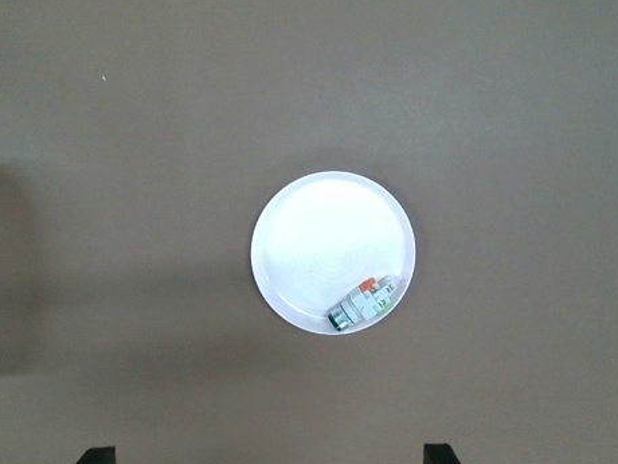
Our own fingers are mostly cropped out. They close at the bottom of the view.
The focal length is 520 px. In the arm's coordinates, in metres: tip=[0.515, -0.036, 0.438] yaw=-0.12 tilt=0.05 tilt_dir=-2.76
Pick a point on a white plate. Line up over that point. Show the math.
White plate: at (316, 244)
Spot straight below the gripper: (307, 264)
Gap right in the image: about 0.011 m
Gap up in the image: about 0.025 m
Image right, in the arm's axes = (cos(yaw), sin(yaw)) = (cos(-0.12), sin(-0.12)) = (0.993, -0.120)
Image up, in the arm's axes = (-sin(yaw), cos(yaw)) = (0.120, 0.993)
Move = gap right * image right + gap up * image up = 0.011 * (0.993, -0.120) + 0.025 * (0.120, 0.993) = (0.014, 0.024) m
New position = tip + move = (0.515, -0.036) + (0.014, 0.024) = (0.529, -0.012) m
Distance to move = sqrt(0.014^2 + 0.024^2) = 0.028 m
Lined up before moving (within 0.02 m)? 0.028 >= 0.02, so no
